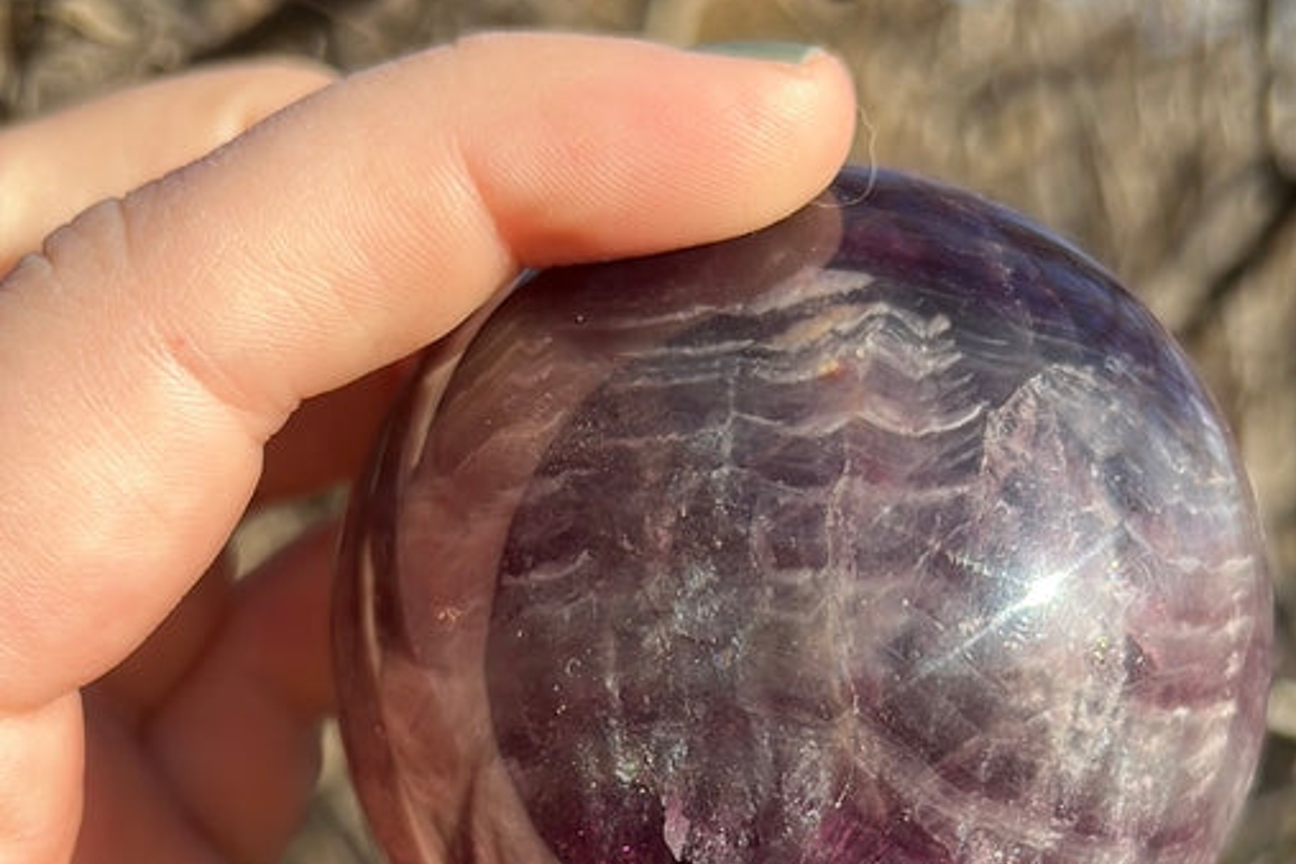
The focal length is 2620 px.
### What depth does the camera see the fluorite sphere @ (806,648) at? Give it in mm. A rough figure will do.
173 mm

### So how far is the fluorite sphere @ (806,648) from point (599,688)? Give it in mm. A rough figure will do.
14 mm

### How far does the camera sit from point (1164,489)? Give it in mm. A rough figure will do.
183 mm

